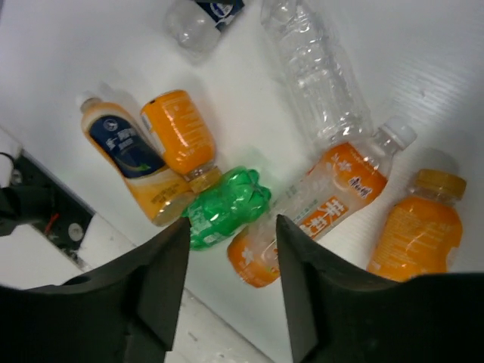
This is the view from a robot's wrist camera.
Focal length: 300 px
**Question:** To put the yellow cap at (435, 181) at the image centre by turning the camera, should the camera turn left or right?
**Answer:** right

**Question:** If you stood beside the camera facing the same way as the lens, which side is the white cap at (395, 128) on, left or right?
**Answer:** right

**Question:** Would pushing the orange-capped bottle at (174, 122) toward the yellow cap at (435, 181) send it rightward in this image?
**Answer:** yes

**Question:** If you trim the photo inward from its right edge, which gets cut off first, the orange-capped bottle at (174, 122) or the white cap at (395, 128)?
**Answer:** the white cap

